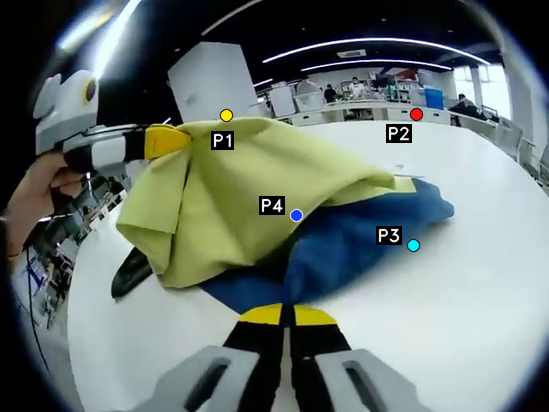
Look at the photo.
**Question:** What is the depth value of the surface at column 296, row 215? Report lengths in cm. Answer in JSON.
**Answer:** {"value_cm": 11.8}

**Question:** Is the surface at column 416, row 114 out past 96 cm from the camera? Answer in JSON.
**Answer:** {"value": true}

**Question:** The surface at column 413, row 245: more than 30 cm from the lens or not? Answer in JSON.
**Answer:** {"value": false}

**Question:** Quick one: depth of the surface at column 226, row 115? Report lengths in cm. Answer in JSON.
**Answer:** {"value_cm": 234.1}

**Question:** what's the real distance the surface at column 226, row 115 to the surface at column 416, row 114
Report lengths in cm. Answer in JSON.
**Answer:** {"value_cm": 256.2}

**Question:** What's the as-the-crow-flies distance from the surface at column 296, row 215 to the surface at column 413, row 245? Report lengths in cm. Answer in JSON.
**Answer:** {"value_cm": 11.5}

